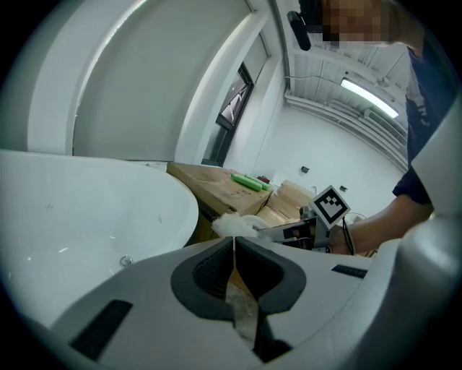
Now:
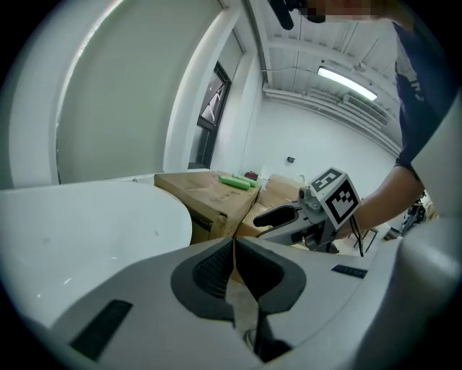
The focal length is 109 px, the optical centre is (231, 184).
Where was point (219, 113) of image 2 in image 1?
[238, 114]
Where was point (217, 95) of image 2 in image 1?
[239, 96]
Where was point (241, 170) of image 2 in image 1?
[254, 173]
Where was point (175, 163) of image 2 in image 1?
[189, 156]
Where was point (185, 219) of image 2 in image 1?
[192, 209]
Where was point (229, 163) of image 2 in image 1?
[242, 164]
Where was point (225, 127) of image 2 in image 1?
[243, 128]
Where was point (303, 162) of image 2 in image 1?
[317, 173]
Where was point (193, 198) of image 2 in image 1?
[204, 189]
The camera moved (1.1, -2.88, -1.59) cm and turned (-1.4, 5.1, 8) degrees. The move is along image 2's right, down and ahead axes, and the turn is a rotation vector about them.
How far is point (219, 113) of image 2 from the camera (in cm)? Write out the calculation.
In image 1: (238, 114)
Lens distortion: too large to triangulate
Estimated depth ≈ 140.4 cm
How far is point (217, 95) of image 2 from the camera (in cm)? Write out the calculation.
In image 1: (239, 96)
Lens distortion: too large to triangulate
Estimated depth ≈ 133.7 cm
